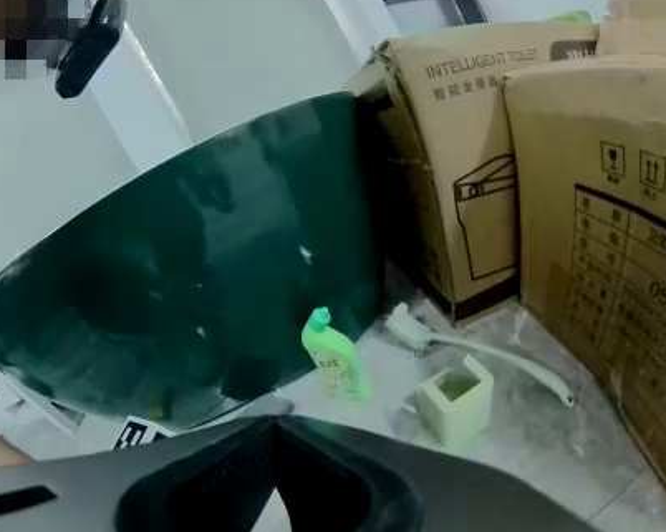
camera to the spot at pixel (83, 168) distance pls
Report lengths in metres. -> 0.748 m
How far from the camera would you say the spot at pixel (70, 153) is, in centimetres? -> 70.2 cm
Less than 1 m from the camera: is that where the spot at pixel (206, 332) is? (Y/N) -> Y
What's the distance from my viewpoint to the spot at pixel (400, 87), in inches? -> 13.0 in
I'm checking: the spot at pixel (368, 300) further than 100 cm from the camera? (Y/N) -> N
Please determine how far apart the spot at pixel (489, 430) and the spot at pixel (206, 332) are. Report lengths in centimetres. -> 50.3 cm
